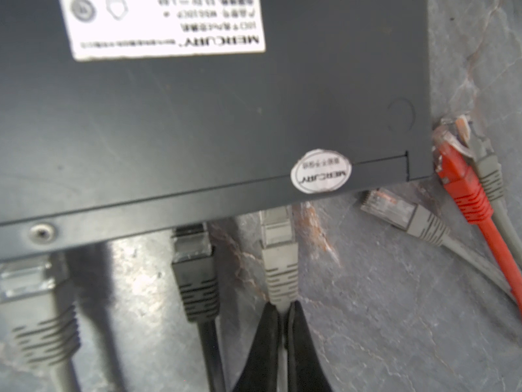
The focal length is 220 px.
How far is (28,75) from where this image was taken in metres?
0.06

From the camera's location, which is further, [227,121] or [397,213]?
[397,213]

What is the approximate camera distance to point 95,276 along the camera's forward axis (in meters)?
0.09

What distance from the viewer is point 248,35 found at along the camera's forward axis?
0.06m

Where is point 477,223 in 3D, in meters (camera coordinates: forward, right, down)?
(0.092, 0.098, 0.011)

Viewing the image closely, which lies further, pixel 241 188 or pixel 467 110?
pixel 467 110

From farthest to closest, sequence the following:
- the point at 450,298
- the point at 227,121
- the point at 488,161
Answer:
1. the point at 450,298
2. the point at 488,161
3. the point at 227,121

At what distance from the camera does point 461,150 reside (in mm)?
87

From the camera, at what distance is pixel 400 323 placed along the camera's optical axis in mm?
111

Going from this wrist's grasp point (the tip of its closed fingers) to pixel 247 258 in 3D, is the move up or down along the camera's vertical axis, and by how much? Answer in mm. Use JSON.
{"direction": "up", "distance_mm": 23}

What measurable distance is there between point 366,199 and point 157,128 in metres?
0.09

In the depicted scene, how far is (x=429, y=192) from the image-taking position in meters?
0.10

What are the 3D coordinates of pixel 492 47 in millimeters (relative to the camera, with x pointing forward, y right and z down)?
(96, 114, -69)

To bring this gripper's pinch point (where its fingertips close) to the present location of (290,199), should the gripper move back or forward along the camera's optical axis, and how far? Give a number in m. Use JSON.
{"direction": "back", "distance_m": 0.025}

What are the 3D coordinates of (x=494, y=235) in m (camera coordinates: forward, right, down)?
(0.092, 0.106, 0.017)

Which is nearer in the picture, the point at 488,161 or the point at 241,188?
the point at 241,188

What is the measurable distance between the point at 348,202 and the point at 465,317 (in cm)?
10.1

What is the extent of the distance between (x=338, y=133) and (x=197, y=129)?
4.4cm

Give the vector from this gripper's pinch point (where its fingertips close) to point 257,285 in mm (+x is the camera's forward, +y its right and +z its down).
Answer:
(0, -9, -12)

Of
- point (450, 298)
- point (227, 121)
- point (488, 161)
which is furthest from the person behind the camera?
point (450, 298)

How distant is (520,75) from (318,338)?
0.16 metres

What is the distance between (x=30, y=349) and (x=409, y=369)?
162 mm

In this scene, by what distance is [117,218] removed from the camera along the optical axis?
0.211ft

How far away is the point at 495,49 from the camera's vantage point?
0.10 meters

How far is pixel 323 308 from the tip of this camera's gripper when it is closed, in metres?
0.02

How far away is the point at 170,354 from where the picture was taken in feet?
0.31

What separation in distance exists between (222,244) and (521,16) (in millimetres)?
178
